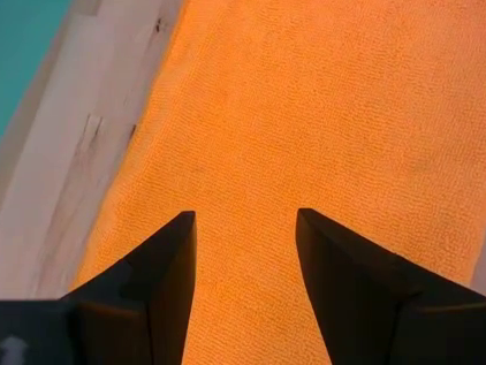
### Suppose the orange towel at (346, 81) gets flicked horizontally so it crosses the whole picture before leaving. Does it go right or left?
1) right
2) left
2)

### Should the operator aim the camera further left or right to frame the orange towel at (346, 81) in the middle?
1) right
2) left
1)

